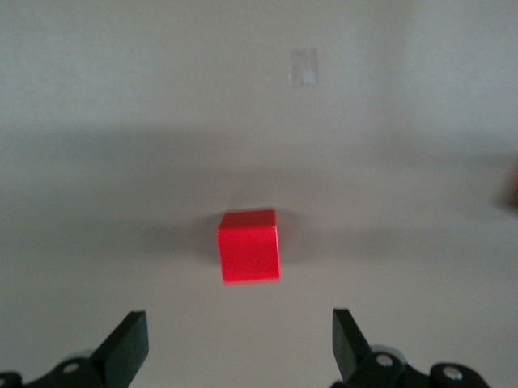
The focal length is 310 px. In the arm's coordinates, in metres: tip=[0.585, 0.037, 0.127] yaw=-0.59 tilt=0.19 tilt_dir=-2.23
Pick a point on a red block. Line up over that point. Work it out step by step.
Red block: pixel (247, 234)
Spot straight below the gripper: (250, 242)
Gap right in the image ≈ -0.002 m
Gap up in the image ≈ 0.007 m
Image right, in the arm's axes = (cos(yaw), sin(yaw)) = (cos(-0.59), sin(-0.59)) = (0.831, -0.556)
Image up, in the arm's axes = (-sin(yaw), cos(yaw)) = (0.556, 0.831)
Move = gap right * image right + gap up * image up = -0.002 * (0.831, -0.556) + 0.007 * (0.556, 0.831) = (0.002, 0.007) m
Target = tip + move = (0.585, 0.037) + (0.002, 0.007) = (0.587, 0.044) m
Distance to move = sqrt(0.002^2 + 0.007^2) = 0.007 m
Already lined up (within 0.02 m)? 0.007 < 0.02, so yes
